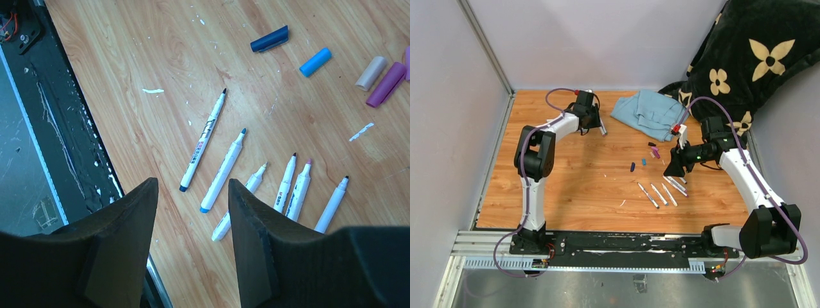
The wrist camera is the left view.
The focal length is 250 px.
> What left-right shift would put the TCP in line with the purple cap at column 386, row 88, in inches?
Right by 6.9 in.
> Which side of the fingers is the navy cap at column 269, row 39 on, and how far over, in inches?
Right by 3.1 in.
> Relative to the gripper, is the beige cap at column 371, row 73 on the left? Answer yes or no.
No.
